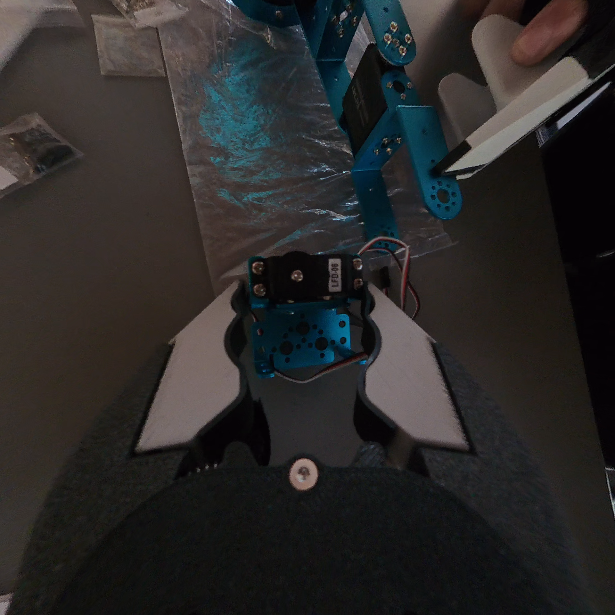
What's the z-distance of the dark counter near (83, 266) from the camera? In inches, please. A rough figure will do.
6 in
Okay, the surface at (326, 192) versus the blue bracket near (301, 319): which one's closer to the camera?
the blue bracket near (301, 319)
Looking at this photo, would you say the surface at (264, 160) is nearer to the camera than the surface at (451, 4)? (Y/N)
Y
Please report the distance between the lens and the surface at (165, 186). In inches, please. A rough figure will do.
6 in
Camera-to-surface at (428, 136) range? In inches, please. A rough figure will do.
5 in
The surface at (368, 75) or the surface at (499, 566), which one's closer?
the surface at (499, 566)
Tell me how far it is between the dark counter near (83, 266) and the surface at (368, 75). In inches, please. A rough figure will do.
8 in
